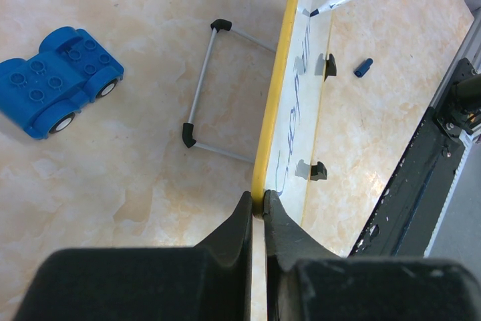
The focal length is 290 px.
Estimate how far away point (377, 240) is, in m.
0.410
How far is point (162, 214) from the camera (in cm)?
28.0
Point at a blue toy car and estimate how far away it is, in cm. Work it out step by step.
Pixel: (41, 88)
Opposite edges: (6, 115), (98, 43)
Apparent size = √((98 − 6)² + (115 − 43)²) = 117 px
True size ≈ 9.3 cm
Distance = focal length × true size ÷ apparent size = 290 × 9.3 ÷ 117 = 23.1 cm
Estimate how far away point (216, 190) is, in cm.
30.8
